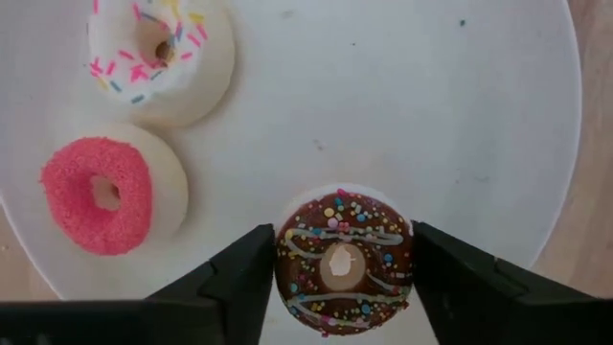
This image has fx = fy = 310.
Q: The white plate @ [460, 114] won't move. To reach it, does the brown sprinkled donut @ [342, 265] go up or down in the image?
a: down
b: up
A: b
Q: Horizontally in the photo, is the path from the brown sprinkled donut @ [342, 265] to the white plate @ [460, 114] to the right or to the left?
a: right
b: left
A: a
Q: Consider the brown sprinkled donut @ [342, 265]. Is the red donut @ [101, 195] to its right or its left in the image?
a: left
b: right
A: a
